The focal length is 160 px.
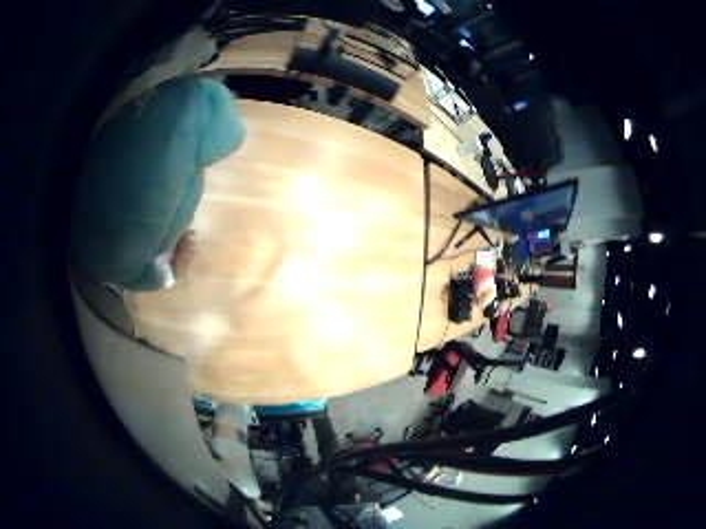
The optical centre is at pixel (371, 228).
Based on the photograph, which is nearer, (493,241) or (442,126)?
(442,126)

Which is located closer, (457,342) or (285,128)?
(285,128)

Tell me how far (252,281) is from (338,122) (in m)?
0.442

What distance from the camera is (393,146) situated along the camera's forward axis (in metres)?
0.465

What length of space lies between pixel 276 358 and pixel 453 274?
678mm

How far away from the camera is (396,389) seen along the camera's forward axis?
1.346 meters

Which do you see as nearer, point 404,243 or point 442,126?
point 404,243

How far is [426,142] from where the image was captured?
606 millimetres

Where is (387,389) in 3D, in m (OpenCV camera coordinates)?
(0.188, 1.449, 1.295)

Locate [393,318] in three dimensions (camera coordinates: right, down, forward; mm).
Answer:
(71, 210, 437)

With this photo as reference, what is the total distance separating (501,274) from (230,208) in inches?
54.72

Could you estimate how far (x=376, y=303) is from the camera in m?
0.412

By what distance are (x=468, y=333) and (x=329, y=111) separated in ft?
10.149

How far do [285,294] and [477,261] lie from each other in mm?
853

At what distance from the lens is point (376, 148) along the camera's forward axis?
0.433 m

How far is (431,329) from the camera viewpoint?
22.65 inches

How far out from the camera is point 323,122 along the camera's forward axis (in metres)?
0.360

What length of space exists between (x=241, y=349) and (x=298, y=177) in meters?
0.397

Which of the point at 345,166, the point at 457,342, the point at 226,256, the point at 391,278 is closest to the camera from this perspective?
the point at 226,256

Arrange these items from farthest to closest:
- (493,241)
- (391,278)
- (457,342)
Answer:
(457,342) > (493,241) > (391,278)

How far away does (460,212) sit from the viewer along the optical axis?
0.462 meters

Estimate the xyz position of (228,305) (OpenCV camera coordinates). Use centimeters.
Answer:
(-27.9, 12.3, 25.2)

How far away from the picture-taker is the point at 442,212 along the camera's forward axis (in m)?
0.622
